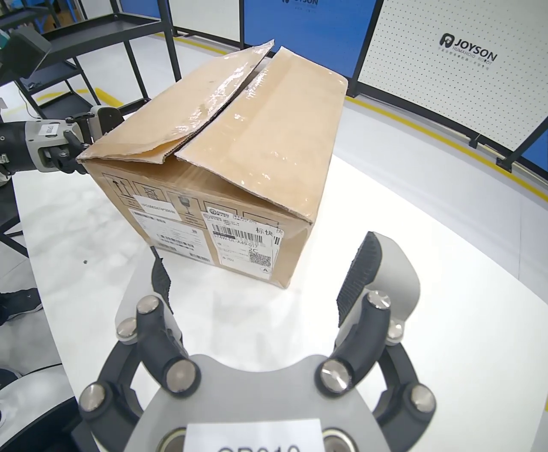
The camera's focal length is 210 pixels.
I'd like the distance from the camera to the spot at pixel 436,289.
I'd estimate 0.31 m.
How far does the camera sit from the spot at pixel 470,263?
About 0.33 m from the camera.
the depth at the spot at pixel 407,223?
It's 0.37 m away.
